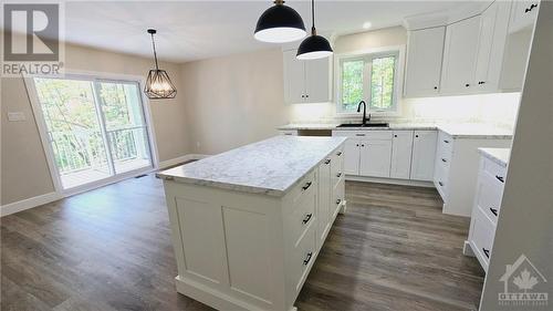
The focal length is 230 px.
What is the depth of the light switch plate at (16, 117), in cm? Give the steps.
Opposite edges: (7, 116), (25, 116)
Actual span ≈ 25.2 cm
Span in the image = 25 − 7 = 18 px
Distance = focal length × actual span / span in the image = 230 × 25.2 / 18 = 322.0 cm
